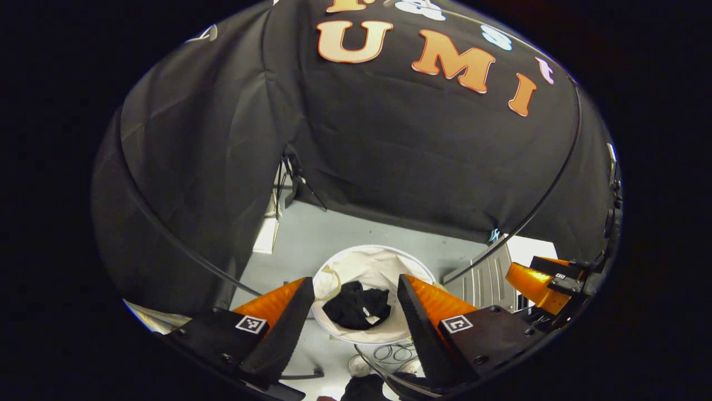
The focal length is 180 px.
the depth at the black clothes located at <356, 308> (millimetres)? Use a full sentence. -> The black clothes located at <356, 308> have a depth from the camera of 671 mm.
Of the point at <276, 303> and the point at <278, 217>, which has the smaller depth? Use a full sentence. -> Comparing the point at <276, 303> with the point at <278, 217>, the nearer to the camera is the point at <276, 303>.
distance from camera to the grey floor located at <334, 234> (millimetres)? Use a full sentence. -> In camera coordinates, the grey floor located at <334, 234> has a depth of 1115 mm.
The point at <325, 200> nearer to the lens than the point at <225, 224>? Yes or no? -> No
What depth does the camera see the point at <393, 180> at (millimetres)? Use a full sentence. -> The photo places the point at <393, 180> at a depth of 1040 mm.
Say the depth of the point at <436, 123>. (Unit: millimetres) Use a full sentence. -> Measured from the camera, the point at <436, 123> is 718 mm away.
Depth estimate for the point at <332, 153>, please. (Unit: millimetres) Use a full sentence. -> The camera's distance to the point at <332, 153> comes out to 973 mm.
